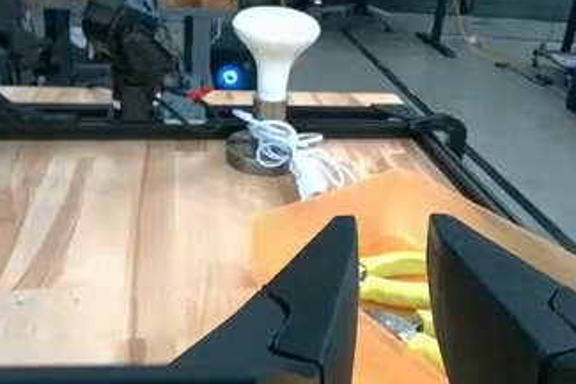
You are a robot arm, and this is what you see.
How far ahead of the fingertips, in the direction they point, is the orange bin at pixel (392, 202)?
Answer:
~39.8 cm
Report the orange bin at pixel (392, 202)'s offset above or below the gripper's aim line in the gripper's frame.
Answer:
down: 18.8 cm
